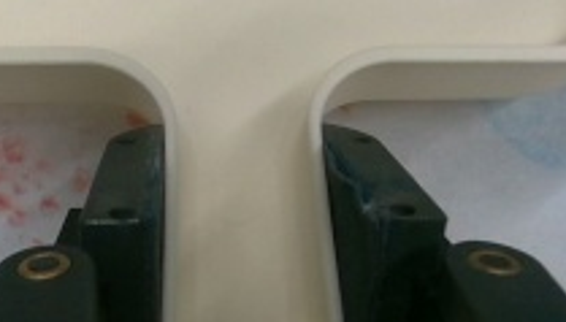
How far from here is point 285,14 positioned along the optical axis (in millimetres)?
122

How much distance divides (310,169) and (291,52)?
28 millimetres

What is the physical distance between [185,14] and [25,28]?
31 millimetres

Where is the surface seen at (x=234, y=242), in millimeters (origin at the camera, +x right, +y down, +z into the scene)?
(-9, 14, 101)

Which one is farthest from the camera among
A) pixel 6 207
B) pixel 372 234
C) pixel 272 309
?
pixel 6 207

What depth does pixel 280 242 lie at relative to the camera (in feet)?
0.33

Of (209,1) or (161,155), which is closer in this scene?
(161,155)

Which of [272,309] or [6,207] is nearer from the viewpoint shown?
[272,309]

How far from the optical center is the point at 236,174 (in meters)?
0.10

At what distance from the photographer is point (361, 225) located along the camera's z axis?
80mm

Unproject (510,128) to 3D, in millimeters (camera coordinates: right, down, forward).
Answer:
(49, -7, 136)

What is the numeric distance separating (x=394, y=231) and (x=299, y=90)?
4.7 centimetres

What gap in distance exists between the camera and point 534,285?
0.07 metres

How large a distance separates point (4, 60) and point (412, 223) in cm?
6.4

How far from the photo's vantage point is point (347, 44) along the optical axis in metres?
0.12

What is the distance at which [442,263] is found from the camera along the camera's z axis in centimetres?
7.4

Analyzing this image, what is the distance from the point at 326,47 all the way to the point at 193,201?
42 mm

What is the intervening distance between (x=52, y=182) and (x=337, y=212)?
6.5 cm

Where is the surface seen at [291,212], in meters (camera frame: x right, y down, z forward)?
(0.001, 0.009, 0.104)

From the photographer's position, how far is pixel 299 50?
0.389 feet

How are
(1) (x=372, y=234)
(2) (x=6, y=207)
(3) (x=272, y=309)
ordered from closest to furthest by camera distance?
(1) (x=372, y=234) < (3) (x=272, y=309) < (2) (x=6, y=207)

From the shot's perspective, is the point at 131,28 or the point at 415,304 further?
the point at 131,28

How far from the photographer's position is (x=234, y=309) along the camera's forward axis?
3.79 inches
